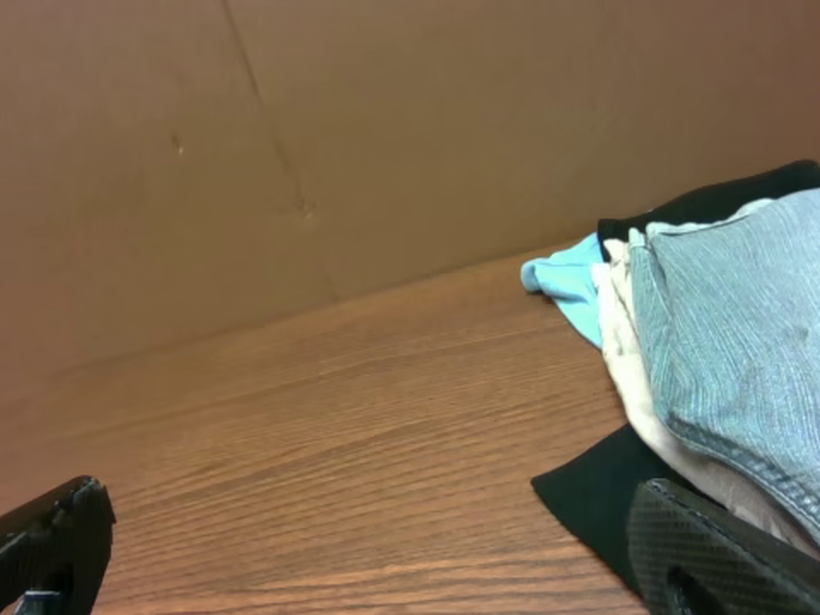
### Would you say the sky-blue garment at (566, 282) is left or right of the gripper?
To bring the tool in line with the sky-blue garment at (566, 282), nudge it right.

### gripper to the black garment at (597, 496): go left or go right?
To bring the tool in line with the black garment at (597, 496), nudge it right.

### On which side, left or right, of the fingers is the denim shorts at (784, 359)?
Relative to the end effector, the denim shorts at (784, 359) falls on the right.

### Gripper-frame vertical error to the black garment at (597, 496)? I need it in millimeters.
The gripper's vertical error to the black garment at (597, 496), expressed in its own frame, is 148 mm down.

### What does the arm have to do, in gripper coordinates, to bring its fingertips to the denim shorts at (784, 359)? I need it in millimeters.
Measured from the fingertips in the gripper's own frame, the denim shorts at (784, 359) lie 200 mm right, 63 mm down and 161 mm forward.

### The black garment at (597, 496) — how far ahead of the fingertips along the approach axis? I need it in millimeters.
For the fingertips to be even with the black garment at (597, 496), the arm must advance 159 mm.

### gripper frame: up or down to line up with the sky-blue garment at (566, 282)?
In gripper coordinates, the vertical direction toward the sky-blue garment at (566, 282) is down.

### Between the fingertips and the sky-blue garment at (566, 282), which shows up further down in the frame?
In the frame, the fingertips appear further down.

